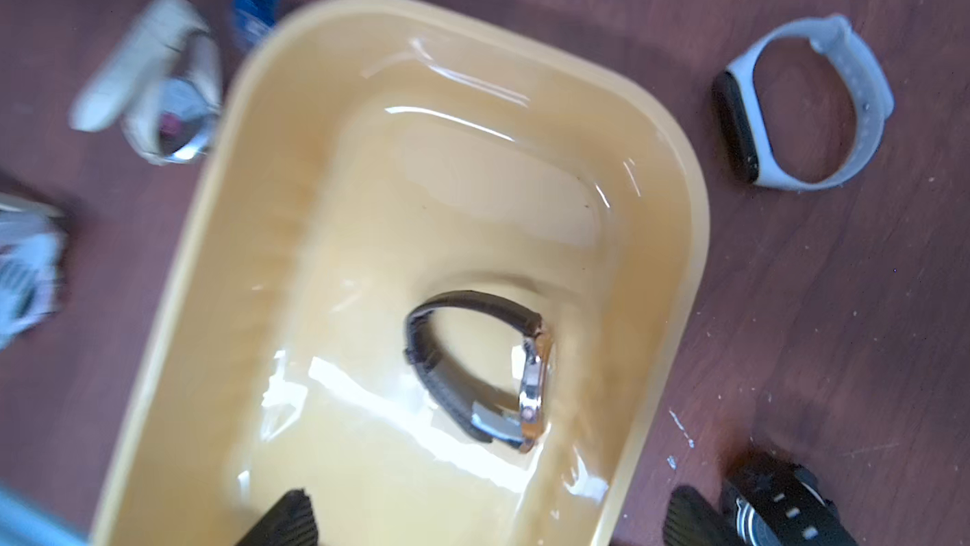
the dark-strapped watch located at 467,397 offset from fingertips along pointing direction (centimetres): 9.0
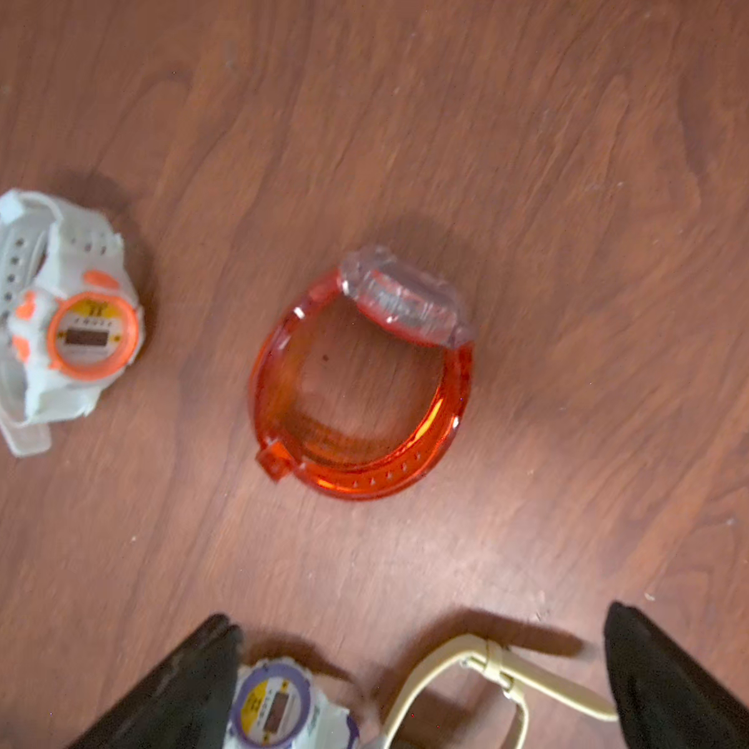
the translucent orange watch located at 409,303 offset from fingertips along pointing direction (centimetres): 5.2
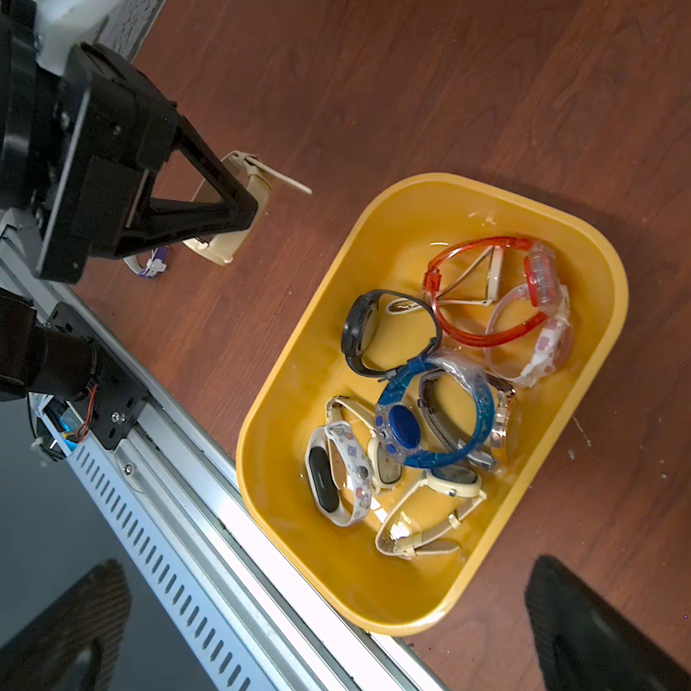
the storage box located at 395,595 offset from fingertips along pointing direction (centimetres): 9.6
